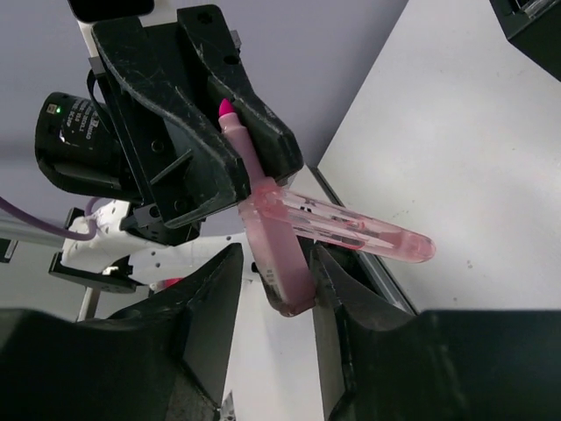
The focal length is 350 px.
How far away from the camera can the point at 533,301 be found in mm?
298

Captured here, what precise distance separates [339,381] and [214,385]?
0.163 feet

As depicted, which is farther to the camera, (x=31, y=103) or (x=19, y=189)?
(x=19, y=189)

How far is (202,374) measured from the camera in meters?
0.086

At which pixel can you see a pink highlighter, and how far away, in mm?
[279, 254], 118 mm

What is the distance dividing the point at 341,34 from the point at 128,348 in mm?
675

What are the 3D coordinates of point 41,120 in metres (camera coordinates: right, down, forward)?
(-0.157, -0.056, 0.216)

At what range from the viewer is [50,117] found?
0.217 meters

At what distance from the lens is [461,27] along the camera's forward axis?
0.454 m

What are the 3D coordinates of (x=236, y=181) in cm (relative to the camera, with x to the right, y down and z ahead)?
(-1.5, -0.8, 10.3)

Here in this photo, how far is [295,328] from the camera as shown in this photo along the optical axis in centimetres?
62.2

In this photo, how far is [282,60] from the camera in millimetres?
623

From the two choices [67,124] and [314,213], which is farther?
[67,124]

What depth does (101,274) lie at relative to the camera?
0.454m

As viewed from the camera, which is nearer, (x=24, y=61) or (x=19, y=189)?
(x=24, y=61)

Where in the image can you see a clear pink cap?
[368, 230]

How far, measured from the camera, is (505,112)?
36.7 cm

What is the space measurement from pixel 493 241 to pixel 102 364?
0.377 m

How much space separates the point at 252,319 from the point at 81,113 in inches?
25.91
